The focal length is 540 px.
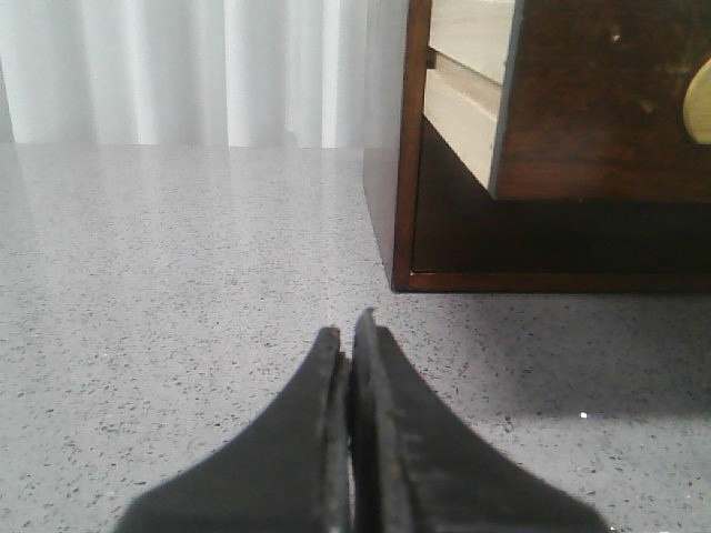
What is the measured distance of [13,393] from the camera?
0.827ft

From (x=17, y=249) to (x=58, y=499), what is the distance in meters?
0.269

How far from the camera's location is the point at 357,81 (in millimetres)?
731

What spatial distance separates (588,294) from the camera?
35.9cm

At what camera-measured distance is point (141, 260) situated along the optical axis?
39.3 centimetres

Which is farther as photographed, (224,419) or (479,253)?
(479,253)

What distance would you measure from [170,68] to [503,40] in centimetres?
63.2

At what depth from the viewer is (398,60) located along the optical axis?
0.325 m

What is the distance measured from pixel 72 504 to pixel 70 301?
167 mm

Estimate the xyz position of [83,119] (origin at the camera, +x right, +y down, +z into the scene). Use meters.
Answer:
(-0.362, -0.163, 0.730)

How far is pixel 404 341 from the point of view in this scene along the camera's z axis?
0.984 ft

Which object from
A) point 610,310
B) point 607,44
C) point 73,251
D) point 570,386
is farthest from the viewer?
point 73,251

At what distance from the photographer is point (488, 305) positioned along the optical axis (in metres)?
0.341

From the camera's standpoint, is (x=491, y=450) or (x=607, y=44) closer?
(x=491, y=450)

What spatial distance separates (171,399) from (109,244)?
0.209m

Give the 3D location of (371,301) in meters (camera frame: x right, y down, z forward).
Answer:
(0.009, 0.037, 0.342)

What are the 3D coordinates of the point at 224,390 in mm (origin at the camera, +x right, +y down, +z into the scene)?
(-62, 70, 257)

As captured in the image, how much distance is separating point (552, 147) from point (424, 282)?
7.36 inches

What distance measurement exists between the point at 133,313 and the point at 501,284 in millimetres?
228

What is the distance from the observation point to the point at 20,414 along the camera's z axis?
0.783 feet

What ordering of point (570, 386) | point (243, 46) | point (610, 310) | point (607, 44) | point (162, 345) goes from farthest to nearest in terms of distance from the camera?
point (243, 46) > point (610, 310) > point (162, 345) > point (570, 386) > point (607, 44)

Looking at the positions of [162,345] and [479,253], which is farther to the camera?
[479,253]

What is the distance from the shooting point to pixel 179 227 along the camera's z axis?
0.458 metres
